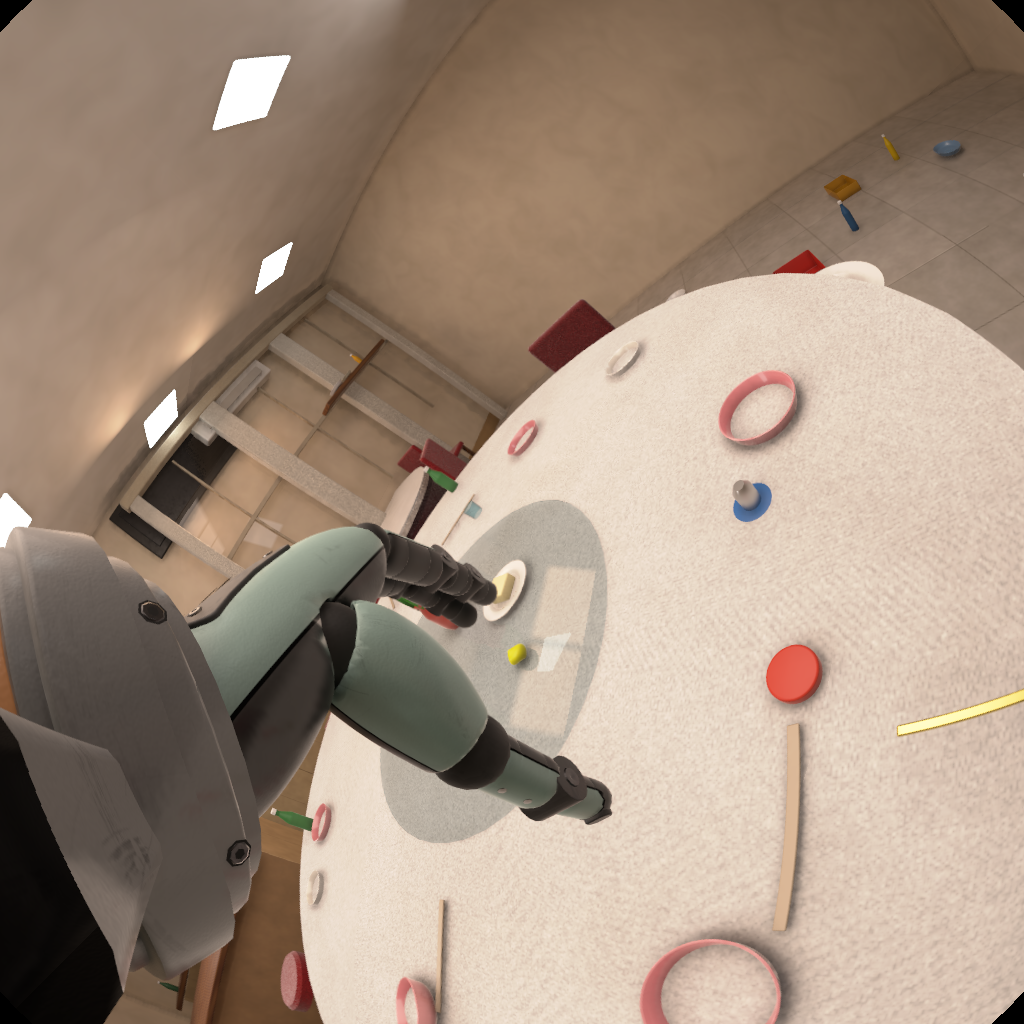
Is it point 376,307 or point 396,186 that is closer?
point 396,186

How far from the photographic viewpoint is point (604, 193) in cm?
322.6

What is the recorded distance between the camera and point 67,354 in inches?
49.85

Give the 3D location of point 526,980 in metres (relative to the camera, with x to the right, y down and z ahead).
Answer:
(0.022, 0.699, 0.349)

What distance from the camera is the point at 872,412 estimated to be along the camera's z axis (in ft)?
1.493

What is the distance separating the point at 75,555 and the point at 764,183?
467.5cm

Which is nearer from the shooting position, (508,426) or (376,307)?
(508,426)

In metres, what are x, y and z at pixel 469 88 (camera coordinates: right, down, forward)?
(-0.401, -4.000, 2.547)

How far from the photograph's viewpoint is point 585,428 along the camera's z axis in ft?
4.146

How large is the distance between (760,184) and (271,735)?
4667 mm

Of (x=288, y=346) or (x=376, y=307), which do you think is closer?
(x=288, y=346)

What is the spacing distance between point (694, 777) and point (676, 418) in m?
0.731

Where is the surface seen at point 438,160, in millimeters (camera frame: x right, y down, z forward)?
(-754, -3608, 3246)

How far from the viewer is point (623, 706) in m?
0.591

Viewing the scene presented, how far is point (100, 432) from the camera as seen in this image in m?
1.976

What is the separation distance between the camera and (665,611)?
635mm

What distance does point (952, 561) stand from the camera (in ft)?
0.920

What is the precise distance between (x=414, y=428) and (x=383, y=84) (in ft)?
11.918

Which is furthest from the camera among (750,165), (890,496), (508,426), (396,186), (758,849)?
(396,186)

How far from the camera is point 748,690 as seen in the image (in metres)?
0.439

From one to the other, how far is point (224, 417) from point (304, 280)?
2080 millimetres

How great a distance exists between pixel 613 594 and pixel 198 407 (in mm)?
4159

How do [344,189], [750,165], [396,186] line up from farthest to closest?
[396,186], [344,189], [750,165]
